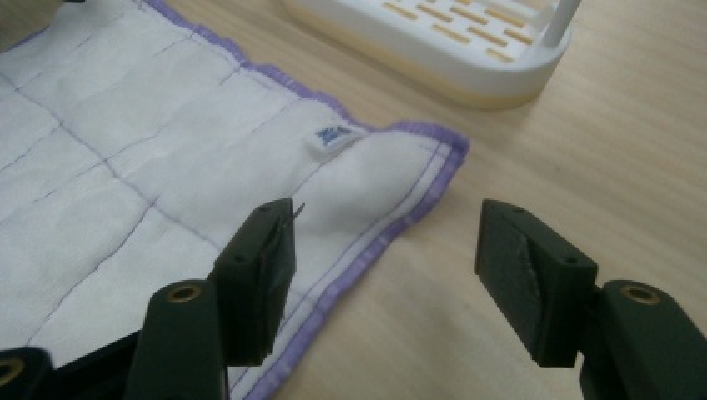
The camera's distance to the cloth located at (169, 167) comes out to 17.2cm.
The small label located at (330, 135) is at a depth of 16.4cm.
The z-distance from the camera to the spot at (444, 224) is 15.1cm.
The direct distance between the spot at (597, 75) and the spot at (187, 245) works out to 21.3cm.
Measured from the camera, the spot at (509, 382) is 12.3cm away.
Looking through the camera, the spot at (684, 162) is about 15.7cm away.
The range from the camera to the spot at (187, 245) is 15.3cm.
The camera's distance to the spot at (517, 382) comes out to 12.3cm.
